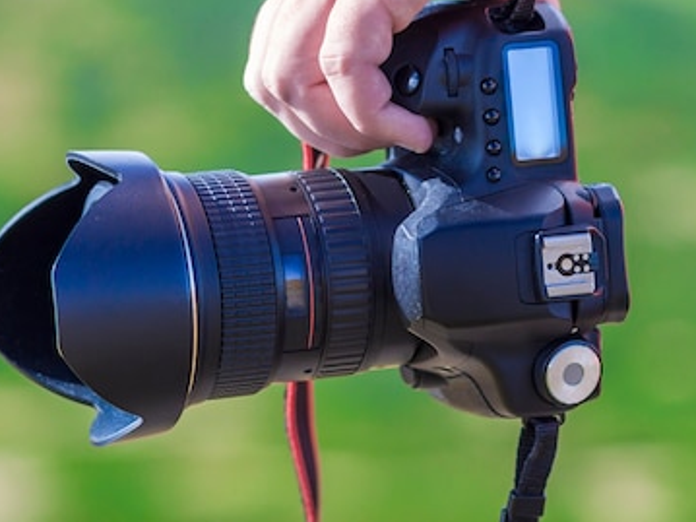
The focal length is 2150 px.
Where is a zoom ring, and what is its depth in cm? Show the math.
Position in the image: (241, 282)
Edge pixels: (229, 171), (251, 392)
Apparent size = sqrt((251 - 229)^2 + (392 - 171)^2) = 222 px
Real size: about 8.0 cm
Distance from the camera = focal length * real size / apparent size = 2150 * 8.0 / 222 = 77.5 cm
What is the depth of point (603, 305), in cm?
76.6
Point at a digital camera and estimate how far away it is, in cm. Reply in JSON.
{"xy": [334, 257], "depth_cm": 77.9}
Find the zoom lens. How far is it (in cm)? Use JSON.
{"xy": [194, 284], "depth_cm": 75.5}
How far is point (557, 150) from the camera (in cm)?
77.6
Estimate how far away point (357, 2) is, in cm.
74.1
